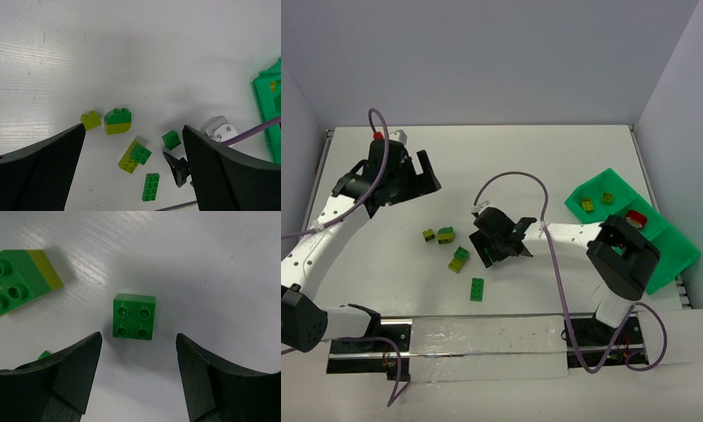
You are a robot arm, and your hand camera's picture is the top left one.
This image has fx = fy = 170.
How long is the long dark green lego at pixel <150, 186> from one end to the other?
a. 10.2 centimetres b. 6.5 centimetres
b
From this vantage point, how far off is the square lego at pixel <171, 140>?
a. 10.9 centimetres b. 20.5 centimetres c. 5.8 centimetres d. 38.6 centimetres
d
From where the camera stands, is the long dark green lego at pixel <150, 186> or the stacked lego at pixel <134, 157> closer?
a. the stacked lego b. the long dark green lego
a
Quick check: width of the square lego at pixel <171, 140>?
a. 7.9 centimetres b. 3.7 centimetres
b
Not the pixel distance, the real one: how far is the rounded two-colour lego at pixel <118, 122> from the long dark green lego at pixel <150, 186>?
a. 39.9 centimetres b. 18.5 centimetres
b
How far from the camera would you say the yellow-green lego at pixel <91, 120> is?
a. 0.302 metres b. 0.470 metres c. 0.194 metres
a
